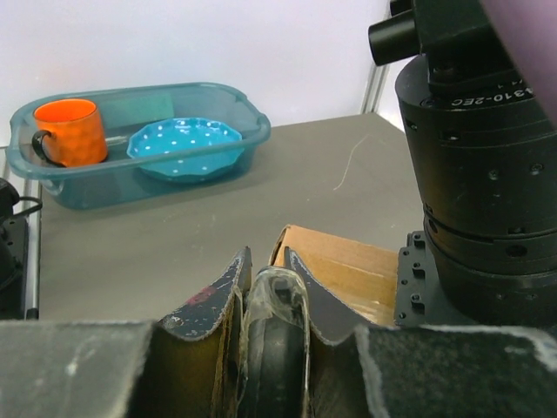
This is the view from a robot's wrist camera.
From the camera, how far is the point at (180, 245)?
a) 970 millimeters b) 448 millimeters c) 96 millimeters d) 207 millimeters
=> b
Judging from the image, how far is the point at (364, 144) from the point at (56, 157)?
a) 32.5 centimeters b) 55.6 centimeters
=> b
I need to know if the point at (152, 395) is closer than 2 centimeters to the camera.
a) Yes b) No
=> b
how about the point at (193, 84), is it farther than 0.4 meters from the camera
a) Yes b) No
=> a
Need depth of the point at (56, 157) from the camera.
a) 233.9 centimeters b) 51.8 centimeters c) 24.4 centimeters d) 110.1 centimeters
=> b
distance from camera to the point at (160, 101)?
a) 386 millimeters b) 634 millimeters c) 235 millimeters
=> b
